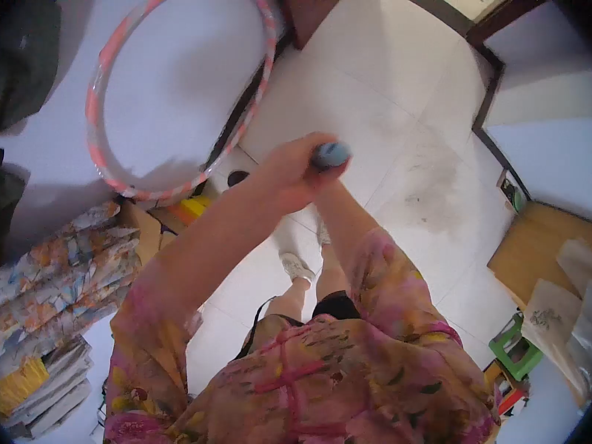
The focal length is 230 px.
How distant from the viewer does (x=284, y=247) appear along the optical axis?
3.840 ft

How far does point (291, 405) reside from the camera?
163 mm

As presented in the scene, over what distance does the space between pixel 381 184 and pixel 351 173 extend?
0.528 ft

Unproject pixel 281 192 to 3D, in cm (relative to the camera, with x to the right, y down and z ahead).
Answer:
(-1.3, -2.7, 20.6)

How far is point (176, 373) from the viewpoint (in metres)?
0.165

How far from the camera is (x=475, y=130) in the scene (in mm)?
898

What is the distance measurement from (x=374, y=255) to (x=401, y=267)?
3.9 centimetres

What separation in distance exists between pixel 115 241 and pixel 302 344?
54.7 cm

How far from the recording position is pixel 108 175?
45.4cm

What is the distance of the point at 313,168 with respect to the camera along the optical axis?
239mm

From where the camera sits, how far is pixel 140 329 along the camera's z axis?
0.510ft

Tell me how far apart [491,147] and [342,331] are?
4.559 feet

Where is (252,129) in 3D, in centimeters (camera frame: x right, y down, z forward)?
(-21.0, -45.5, 103.0)

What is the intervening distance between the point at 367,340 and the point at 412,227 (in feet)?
3.388

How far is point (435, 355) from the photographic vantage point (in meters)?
0.133

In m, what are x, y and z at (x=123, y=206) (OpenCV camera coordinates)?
(-0.527, -0.053, 0.546)

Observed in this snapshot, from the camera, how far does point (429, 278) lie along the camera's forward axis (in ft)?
3.755
